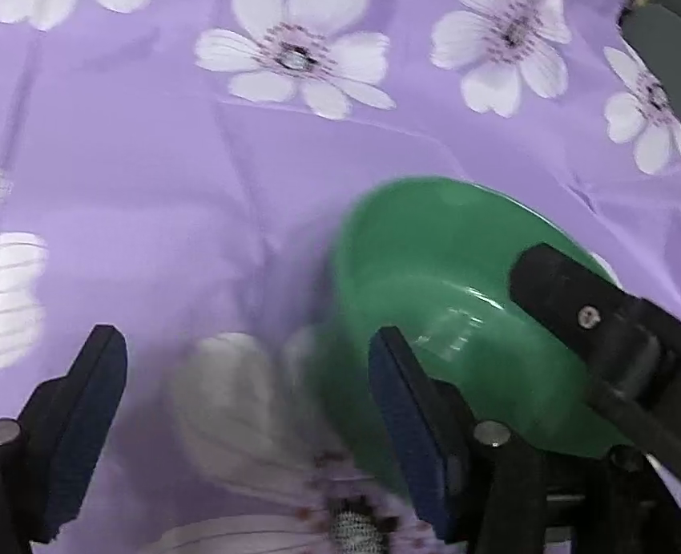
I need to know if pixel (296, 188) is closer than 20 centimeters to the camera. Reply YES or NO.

NO

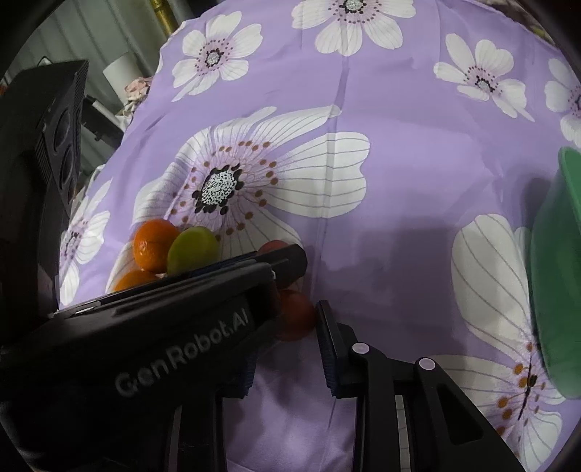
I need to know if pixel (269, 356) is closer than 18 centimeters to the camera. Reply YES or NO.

YES

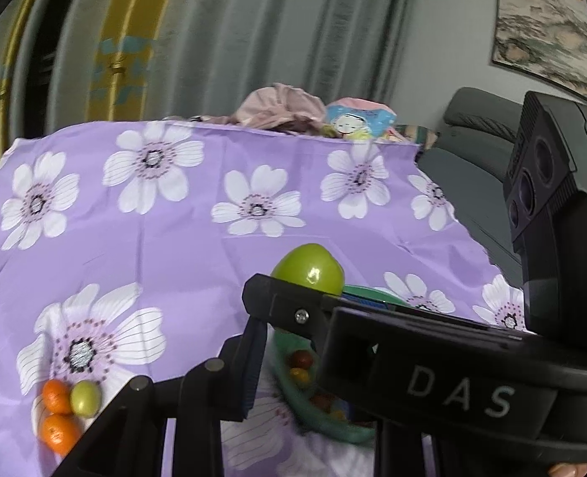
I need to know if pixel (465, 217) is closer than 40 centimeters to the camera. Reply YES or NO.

NO

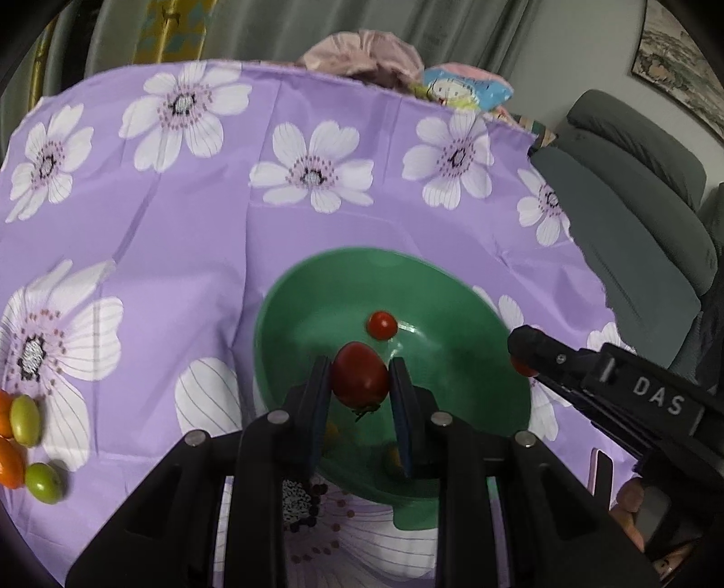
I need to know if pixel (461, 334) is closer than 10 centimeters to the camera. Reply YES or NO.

NO

